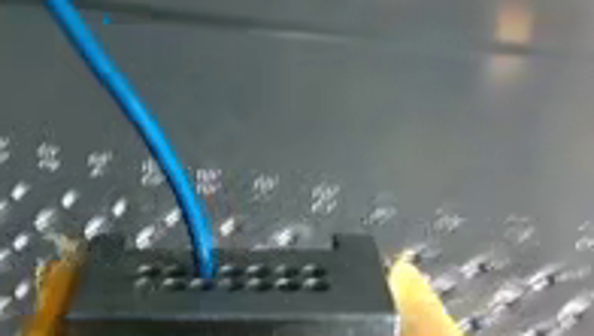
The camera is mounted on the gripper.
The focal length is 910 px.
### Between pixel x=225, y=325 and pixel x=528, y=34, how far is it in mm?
182 mm

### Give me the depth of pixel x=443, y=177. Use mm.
285 mm

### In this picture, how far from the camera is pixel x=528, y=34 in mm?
267 mm

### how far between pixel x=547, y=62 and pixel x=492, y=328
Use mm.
86 mm

